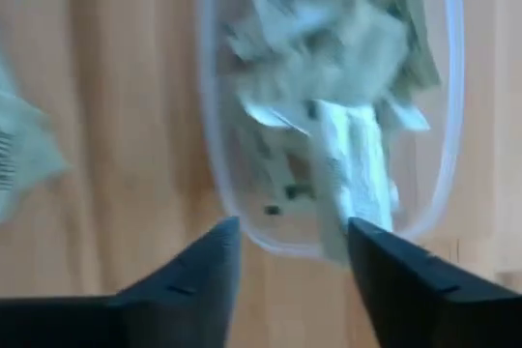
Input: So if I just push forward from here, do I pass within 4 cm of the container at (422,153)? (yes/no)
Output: no
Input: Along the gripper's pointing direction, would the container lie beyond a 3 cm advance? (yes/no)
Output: yes
